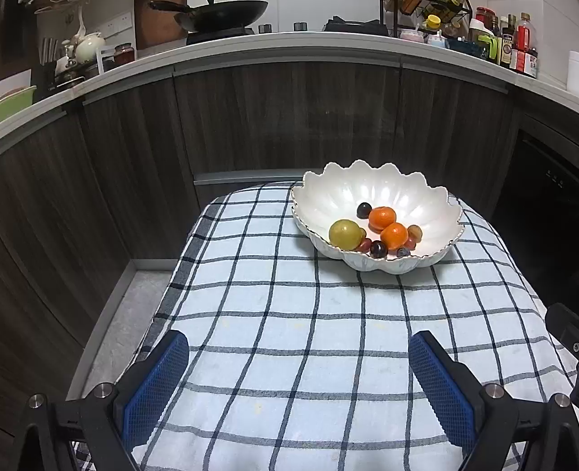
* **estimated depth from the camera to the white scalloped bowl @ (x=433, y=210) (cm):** 45.6
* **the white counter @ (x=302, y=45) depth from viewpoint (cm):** 54.7
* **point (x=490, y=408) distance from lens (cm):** 5.1
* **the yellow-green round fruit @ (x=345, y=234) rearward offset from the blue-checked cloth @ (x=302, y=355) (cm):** 9.9
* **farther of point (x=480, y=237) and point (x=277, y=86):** point (x=277, y=86)
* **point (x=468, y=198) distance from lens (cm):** 78.5
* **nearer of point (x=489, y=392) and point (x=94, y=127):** point (x=489, y=392)
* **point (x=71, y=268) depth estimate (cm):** 67.2
